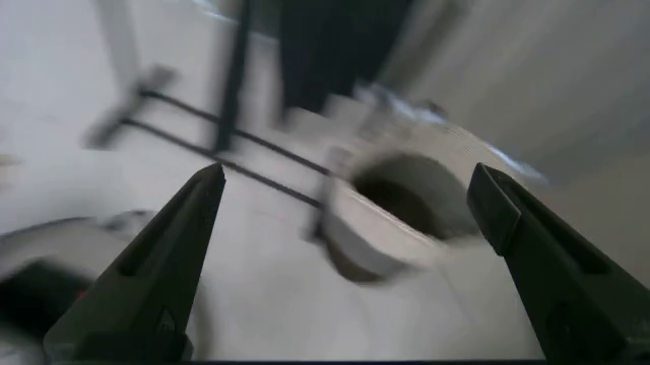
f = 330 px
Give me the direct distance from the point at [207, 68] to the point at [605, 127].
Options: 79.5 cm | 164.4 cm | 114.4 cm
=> 164.4 cm
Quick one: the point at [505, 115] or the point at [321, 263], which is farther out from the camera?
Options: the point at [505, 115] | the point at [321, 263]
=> the point at [505, 115]
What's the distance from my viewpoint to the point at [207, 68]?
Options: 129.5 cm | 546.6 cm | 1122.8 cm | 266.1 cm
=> 129.5 cm
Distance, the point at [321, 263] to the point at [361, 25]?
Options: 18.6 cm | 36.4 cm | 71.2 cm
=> 71.2 cm
